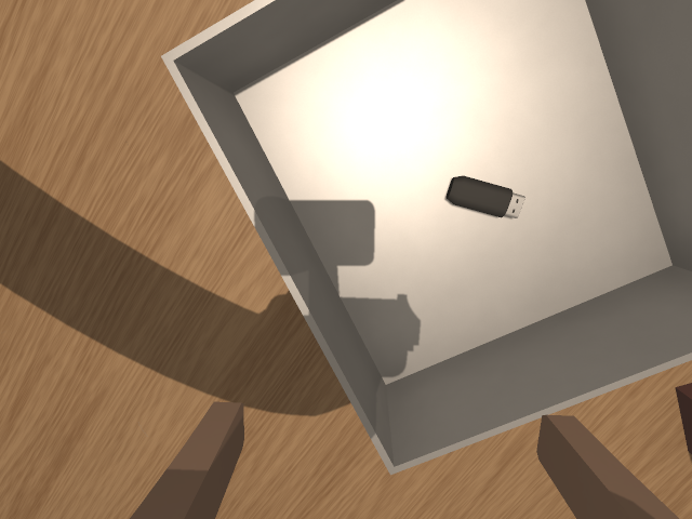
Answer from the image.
(1) Find out if the bin seen at [431, 273] is farther than 20 cm from the camera
Yes or no?
Solution: yes
(2) Work out how far the plug seen at [484, 197] is from the bin seen at [431, 273]. In cm, please. Round it. Leave out the unit.
Solution: 6
(3) how far away is the point at [643, 333] from the point at [236, 114]
In cm, please. Round it. Leave out the unit.
Solution: 27
(4) Which is the far one, the point at [41, 513] or the point at [236, 114]?
Solution: point at [41, 513]
(5) Looking at this photo, what's the depth of the point at [47, 423], in cm? Round it. Leave out the unit.
Solution: 34
